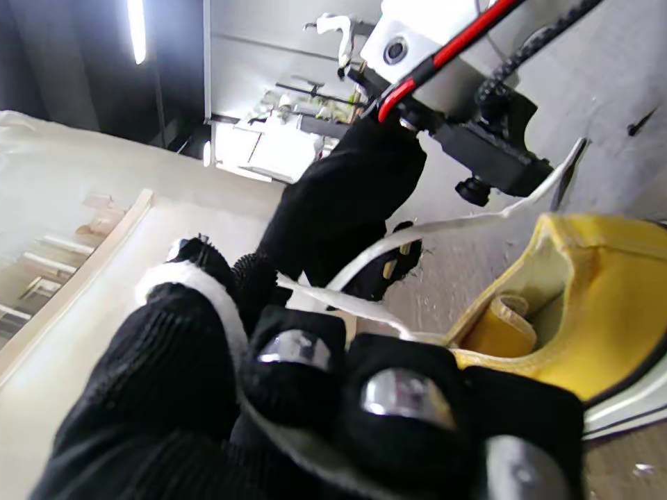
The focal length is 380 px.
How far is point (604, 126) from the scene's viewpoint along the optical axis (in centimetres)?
22.1

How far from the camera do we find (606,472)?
0.512 ft

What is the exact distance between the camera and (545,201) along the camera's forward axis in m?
0.252

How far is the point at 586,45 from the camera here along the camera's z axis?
0.258 meters

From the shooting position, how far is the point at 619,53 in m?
0.227

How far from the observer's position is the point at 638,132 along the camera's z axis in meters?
0.197

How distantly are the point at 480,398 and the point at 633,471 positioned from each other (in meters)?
0.108

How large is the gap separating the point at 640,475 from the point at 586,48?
0.762 feet

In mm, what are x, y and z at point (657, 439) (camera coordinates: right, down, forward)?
(110, 65, 142)

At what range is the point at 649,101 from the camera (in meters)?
0.197

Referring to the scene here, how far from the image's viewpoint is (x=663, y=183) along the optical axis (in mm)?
175

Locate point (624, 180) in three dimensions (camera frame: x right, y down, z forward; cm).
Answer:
(13.2, -3.1, 19.7)

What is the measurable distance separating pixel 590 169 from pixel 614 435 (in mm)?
132

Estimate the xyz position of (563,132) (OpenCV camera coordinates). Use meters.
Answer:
(0.136, -0.070, 0.254)

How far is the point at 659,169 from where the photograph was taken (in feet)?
0.590
